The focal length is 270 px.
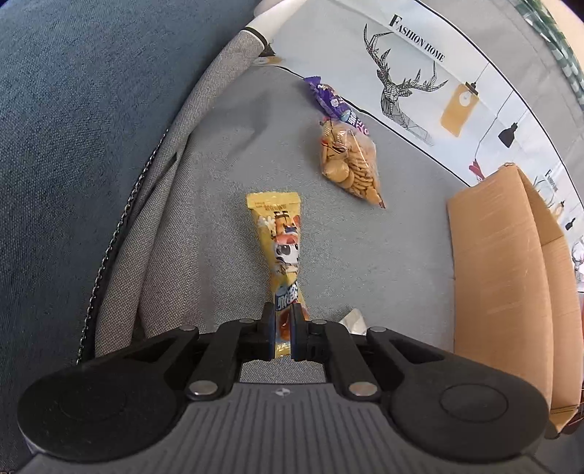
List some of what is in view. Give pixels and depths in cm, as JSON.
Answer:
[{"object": "glossy yellow crinkled snack pouch", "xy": [279, 252], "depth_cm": 16.3}]

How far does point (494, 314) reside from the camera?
22.7cm

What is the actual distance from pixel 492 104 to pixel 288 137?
0.499m

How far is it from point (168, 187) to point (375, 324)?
208 millimetres

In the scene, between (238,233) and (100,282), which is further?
(238,233)

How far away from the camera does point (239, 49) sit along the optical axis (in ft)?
0.594

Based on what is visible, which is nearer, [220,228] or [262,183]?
[220,228]

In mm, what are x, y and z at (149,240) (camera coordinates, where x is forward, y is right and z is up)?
(154, -84, 2)

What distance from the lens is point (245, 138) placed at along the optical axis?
0.246 m

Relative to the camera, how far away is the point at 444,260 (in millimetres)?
309

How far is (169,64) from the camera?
0.405ft

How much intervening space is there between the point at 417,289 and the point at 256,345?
0.236 metres

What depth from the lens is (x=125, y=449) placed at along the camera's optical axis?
0.116 ft

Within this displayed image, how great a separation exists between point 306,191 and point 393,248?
0.113m

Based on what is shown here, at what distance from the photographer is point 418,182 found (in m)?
0.345

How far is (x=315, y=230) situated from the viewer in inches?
9.57

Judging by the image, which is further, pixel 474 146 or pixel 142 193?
pixel 474 146

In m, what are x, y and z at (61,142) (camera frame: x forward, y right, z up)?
(0.070, -0.082, 0.038)
